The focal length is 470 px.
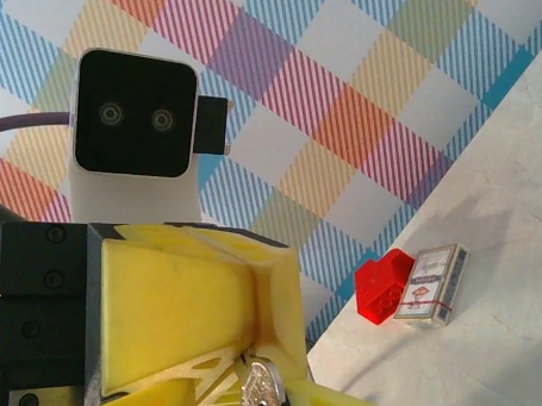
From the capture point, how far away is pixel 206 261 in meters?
0.093

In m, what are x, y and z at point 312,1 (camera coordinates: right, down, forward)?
(0.054, -0.266, 0.639)

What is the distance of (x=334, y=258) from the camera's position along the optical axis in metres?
0.726

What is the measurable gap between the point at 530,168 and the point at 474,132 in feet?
0.728

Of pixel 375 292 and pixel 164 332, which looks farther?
pixel 375 292

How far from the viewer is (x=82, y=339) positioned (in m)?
0.143

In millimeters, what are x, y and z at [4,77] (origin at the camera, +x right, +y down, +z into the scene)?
(-363, -171, 611)

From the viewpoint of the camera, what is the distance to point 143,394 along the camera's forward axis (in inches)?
3.10

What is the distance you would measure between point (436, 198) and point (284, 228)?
0.214m

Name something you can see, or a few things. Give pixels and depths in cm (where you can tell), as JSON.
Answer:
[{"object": "red block", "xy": [381, 292], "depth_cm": 54.1}, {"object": "silvery ring", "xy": [262, 392]}]

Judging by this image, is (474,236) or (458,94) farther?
(458,94)

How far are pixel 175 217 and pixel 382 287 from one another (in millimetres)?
413

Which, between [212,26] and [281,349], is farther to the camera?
[212,26]

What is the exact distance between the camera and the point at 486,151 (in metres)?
0.583

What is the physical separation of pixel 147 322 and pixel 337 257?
25.50 inches

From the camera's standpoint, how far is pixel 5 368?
0.439 ft

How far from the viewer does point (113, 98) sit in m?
0.157

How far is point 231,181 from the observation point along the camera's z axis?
678mm
